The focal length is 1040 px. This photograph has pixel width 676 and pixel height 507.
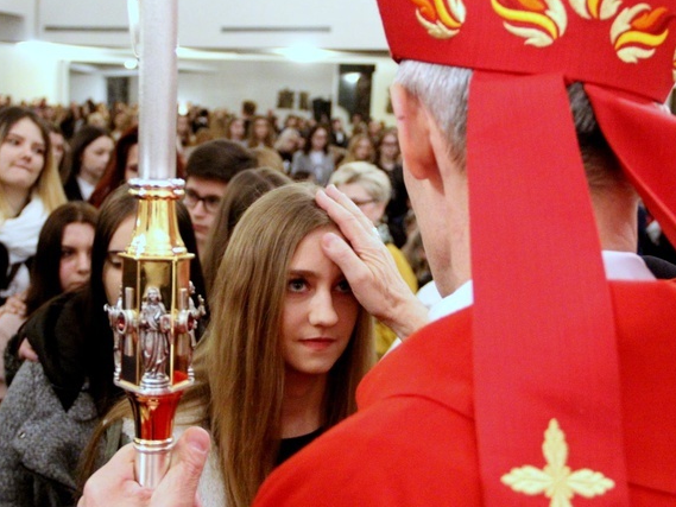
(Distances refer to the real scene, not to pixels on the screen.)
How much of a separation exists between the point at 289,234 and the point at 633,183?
109 centimetres

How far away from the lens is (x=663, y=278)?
4.26 feet

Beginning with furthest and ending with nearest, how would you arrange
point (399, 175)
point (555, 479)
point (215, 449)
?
point (399, 175) → point (215, 449) → point (555, 479)

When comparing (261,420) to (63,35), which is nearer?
(261,420)

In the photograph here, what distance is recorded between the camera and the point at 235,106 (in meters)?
18.5

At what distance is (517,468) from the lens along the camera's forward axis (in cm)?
99

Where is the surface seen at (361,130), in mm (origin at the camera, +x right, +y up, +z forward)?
(271, 1406, 11790)

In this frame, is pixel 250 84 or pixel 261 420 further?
pixel 250 84

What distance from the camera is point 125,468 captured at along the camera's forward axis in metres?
1.16

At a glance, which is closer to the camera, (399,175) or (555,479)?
(555,479)

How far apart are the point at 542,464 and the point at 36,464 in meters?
1.57

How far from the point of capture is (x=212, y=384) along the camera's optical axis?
209cm

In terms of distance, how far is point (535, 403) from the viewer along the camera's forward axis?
999mm

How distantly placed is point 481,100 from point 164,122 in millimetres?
329

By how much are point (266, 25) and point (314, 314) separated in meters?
14.4

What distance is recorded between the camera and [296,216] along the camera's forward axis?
6.88 ft

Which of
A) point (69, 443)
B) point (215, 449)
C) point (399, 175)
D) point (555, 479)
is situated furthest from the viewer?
point (399, 175)

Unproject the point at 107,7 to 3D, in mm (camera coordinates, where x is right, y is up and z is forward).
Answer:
(-3686, 3934, 16672)

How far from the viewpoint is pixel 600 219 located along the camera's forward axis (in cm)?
113

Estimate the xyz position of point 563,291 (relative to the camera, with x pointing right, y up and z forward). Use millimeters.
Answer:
(223, -38, 1017)

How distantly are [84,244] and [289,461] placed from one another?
2488 mm

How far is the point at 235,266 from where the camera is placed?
2.14 meters

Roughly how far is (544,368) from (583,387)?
0.04m
